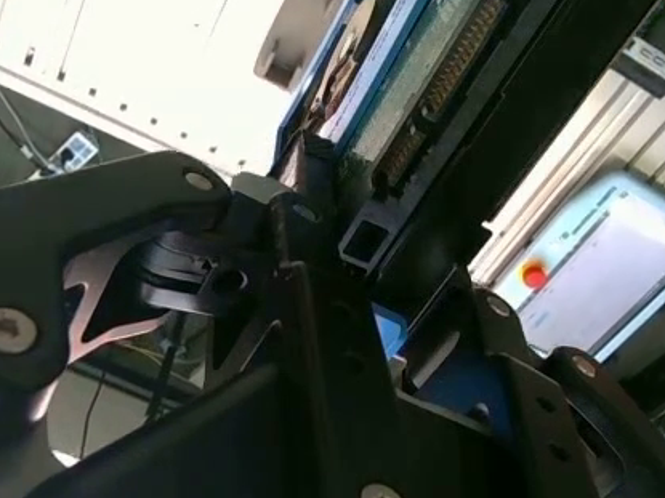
**which of the surface at x=258, y=130 and the surface at x=338, y=444 does the camera see from farther away
Answer in a sentence.**
Looking at the surface at x=258, y=130 and the surface at x=338, y=444, the one further back is the surface at x=258, y=130.

**Which sits closer to the camera, the surface at x=516, y=168 or the surface at x=159, y=143, in this frame? Answer in a sentence.**
Between the surface at x=516, y=168 and the surface at x=159, y=143, the one closer to the camera is the surface at x=516, y=168.

**Does the surface at x=483, y=441 lie farther from the camera than the surface at x=16, y=106? True or false?**
False.

**Check whether the distance from the camera to the surface at x=76, y=152 exceeds 100 cm. True or false?**
True.

**The surface at x=258, y=130 to the surface at x=76, y=152, how far? Answer in a sentence.**
Measured in 3D, the distance from the surface at x=258, y=130 to the surface at x=76, y=152 is 110.6 cm.

**What's the distance between the surface at x=516, y=168 and the surface at x=159, y=143? Answer in a sentence.**
distance from the surface at x=516, y=168 to the surface at x=159, y=143 is roughly 74.2 cm

